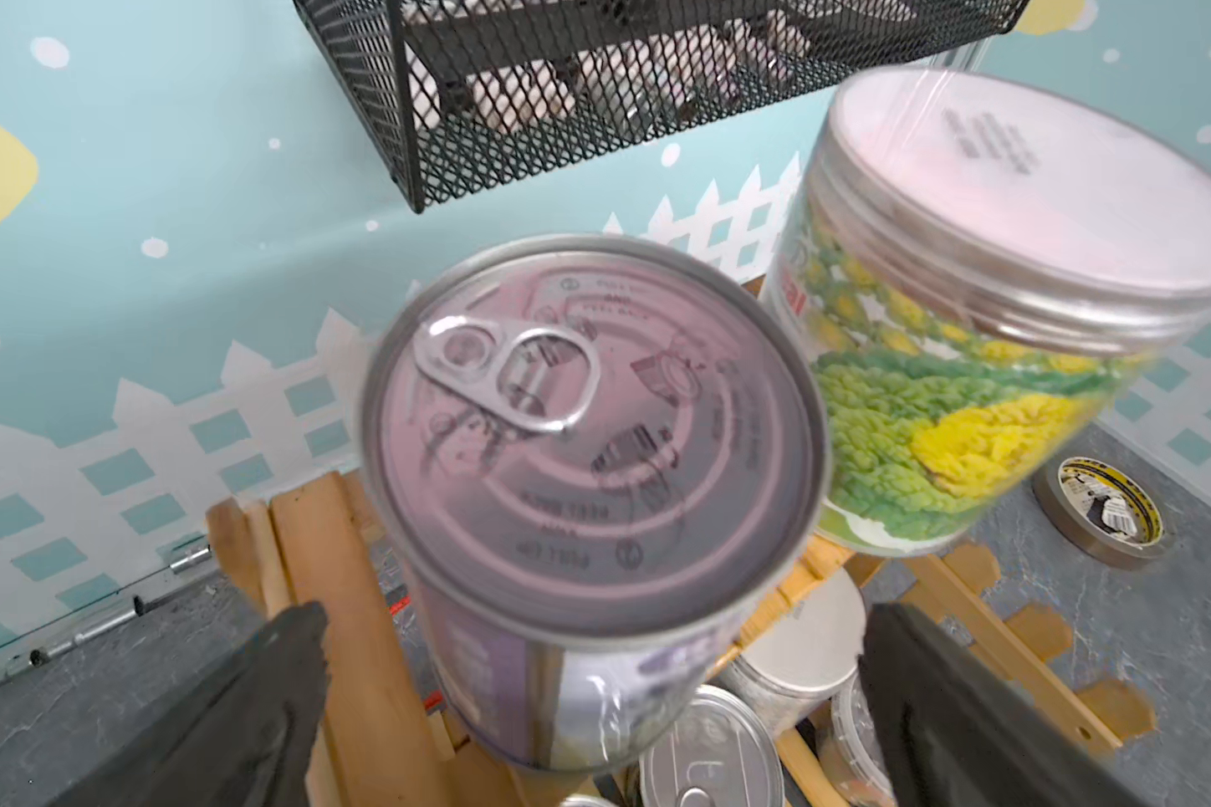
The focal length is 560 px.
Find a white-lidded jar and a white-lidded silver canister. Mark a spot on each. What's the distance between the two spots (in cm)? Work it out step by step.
White-lidded jar: at (1011, 247), depth ~ 9.9 cm
White-lidded silver canister: at (789, 671), depth ~ 28.6 cm
Gap in the image plane ~ 18.1 cm
Depth gap = 28.6 - 9.9 = 18.7 cm
Straight-line distance = sqrt(gap in the image plane**2 + depth gap**2) = sqrt(18.1**2 + 18.7**2) = 26.0 cm
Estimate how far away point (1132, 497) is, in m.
0.51
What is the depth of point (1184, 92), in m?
0.51
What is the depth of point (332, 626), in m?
0.13
